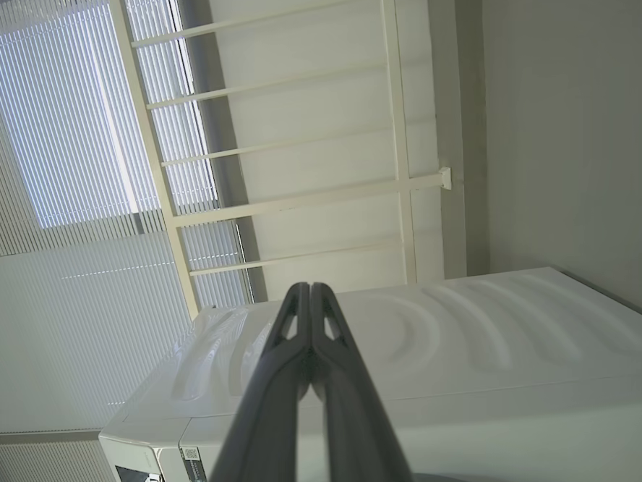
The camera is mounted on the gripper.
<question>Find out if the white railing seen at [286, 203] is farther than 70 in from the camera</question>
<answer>Nope</answer>
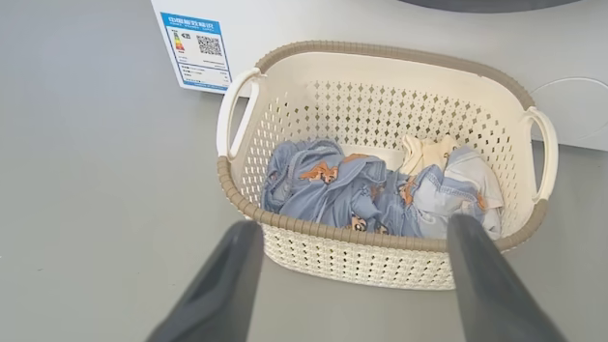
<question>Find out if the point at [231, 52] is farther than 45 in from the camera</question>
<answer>Nope</answer>
